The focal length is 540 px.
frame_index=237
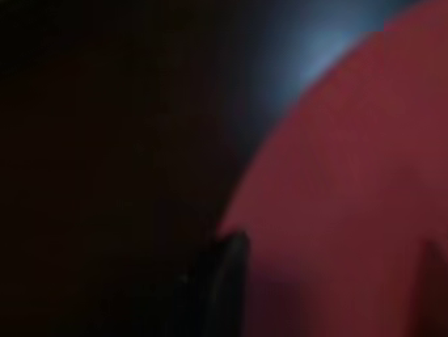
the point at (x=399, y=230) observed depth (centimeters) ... 10.8
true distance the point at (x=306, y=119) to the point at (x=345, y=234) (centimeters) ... 2.7
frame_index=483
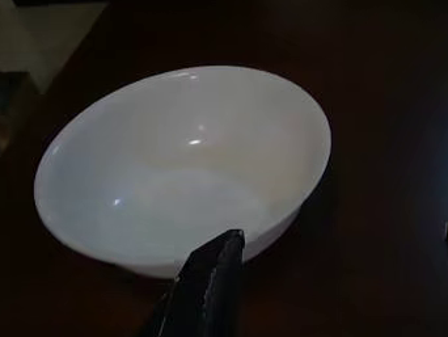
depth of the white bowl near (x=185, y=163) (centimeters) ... 32.3
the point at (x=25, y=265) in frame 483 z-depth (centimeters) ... 30.0
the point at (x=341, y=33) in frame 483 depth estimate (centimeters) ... 42.7
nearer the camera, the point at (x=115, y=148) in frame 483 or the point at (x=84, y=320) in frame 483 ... point at (x=84, y=320) in frame 483
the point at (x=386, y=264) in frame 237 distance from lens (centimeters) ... 10.5
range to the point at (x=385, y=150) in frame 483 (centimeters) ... 31.5
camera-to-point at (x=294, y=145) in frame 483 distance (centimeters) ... 29.9
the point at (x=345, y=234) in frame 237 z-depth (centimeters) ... 10.8
